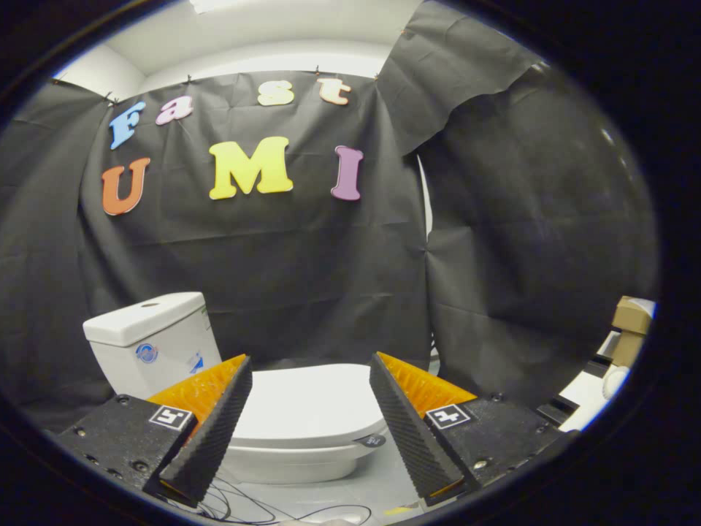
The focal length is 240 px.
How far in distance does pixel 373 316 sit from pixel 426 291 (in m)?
0.325

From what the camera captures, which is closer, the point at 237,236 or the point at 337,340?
the point at 237,236

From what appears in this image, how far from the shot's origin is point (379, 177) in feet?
3.681

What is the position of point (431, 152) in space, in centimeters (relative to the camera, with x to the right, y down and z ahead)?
(39.1, -56.8, 91.1)

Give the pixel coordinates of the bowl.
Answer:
(285, 460)

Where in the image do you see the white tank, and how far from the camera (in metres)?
[150,344], 0.283 metres

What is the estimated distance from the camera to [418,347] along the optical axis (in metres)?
1.186

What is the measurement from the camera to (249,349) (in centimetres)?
109.9

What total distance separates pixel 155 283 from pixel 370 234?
45.18 inches

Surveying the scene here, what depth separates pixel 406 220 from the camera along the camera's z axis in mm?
1123

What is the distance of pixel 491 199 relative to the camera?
2.225 ft

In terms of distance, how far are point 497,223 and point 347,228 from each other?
0.712 m

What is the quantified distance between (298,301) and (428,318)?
68.8 centimetres

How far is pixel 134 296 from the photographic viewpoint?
2.667 ft

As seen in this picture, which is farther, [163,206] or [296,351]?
[296,351]

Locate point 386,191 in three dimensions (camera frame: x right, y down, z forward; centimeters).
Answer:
(19.1, -41.1, 112.5)

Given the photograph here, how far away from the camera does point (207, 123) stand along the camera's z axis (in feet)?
2.688

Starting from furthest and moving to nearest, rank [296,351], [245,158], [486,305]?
[296,351]
[245,158]
[486,305]

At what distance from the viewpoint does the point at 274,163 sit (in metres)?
0.974

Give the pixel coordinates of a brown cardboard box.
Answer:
[631,321]
